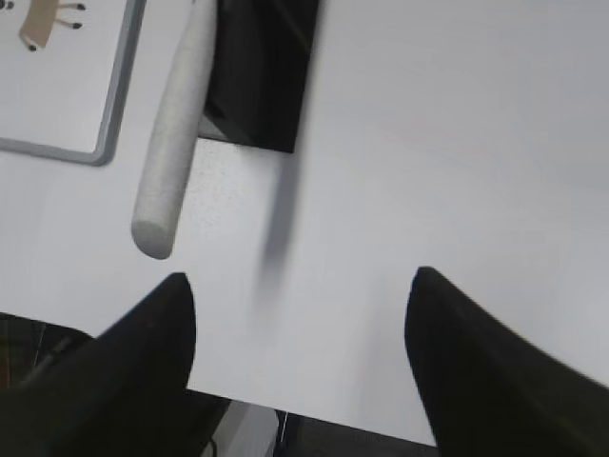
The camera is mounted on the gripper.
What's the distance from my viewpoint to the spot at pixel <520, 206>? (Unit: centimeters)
33.9 cm
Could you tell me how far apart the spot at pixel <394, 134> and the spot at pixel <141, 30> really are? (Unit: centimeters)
21.1 cm
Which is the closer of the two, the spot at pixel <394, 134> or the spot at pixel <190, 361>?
the spot at pixel <190, 361>
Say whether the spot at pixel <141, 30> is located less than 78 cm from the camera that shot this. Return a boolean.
true
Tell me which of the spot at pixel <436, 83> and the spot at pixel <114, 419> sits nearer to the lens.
the spot at pixel <114, 419>
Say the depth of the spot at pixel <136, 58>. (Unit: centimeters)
36.2 cm
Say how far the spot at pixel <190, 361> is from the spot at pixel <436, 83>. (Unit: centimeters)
29.5 cm
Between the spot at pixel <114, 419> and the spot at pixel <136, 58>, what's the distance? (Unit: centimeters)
34.1 cm
